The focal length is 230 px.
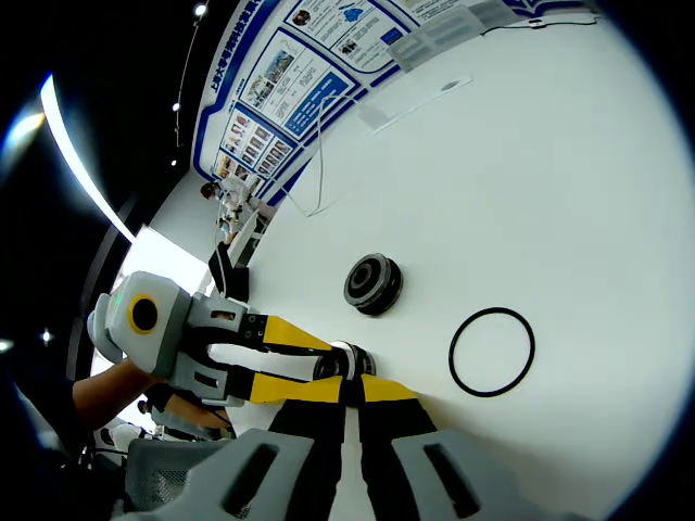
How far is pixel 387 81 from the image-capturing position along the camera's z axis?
1541 mm

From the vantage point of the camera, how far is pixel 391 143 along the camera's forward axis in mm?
315

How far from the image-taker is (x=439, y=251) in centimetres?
14.4

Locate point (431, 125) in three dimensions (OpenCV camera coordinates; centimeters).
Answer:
(10.6, -19.2, 25.1)

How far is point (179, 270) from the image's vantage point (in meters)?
3.262

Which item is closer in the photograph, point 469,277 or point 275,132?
point 469,277

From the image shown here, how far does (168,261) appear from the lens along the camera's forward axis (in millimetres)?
3131

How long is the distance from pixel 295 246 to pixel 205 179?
4476 mm

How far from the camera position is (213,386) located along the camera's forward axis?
0.120 m

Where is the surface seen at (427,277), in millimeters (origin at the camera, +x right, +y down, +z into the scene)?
(48, 5, 141)

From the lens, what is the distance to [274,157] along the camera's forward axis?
2745 millimetres

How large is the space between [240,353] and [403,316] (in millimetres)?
323

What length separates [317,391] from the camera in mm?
88

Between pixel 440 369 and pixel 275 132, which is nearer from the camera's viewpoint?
pixel 440 369

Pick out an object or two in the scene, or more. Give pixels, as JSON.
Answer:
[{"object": "loose black rubber ring", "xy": [492, 351]}]

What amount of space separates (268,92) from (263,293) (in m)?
2.529

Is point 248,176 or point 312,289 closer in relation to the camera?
point 312,289

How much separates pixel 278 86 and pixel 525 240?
265.1 centimetres
